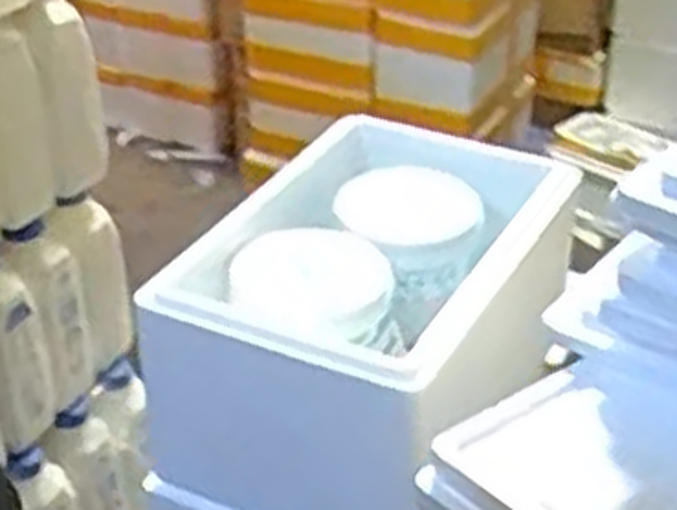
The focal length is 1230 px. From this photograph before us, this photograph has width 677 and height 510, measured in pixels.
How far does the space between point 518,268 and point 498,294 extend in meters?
0.028

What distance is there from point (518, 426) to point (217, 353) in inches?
10.02

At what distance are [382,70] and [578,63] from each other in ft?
3.009

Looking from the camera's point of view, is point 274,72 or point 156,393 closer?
point 156,393

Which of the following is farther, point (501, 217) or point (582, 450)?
point (501, 217)

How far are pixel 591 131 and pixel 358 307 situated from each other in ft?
5.577

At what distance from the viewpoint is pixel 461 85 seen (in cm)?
169.9

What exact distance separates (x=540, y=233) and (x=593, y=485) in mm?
402

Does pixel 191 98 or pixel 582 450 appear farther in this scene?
pixel 191 98

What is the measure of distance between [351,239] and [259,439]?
17.3 centimetres

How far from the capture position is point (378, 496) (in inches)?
32.83

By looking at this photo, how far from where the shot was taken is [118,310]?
121.8 cm

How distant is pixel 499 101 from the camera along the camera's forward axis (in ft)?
6.800

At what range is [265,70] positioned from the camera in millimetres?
1931

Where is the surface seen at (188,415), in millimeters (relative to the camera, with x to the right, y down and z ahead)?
(-112, 119, 909)

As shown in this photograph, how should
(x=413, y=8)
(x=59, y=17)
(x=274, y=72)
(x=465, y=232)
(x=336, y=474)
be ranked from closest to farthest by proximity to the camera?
(x=336, y=474) → (x=465, y=232) → (x=59, y=17) → (x=413, y=8) → (x=274, y=72)

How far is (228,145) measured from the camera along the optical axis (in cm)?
260.1

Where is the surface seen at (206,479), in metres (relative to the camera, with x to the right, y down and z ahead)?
(-0.100, 0.170, 0.924)

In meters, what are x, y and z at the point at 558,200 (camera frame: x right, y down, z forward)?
(0.180, -0.044, 1.005)

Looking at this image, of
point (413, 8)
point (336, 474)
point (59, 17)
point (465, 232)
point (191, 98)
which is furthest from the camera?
point (191, 98)

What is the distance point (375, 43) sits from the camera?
5.695ft

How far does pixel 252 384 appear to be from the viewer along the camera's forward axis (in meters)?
0.860

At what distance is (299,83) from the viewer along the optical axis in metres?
1.909
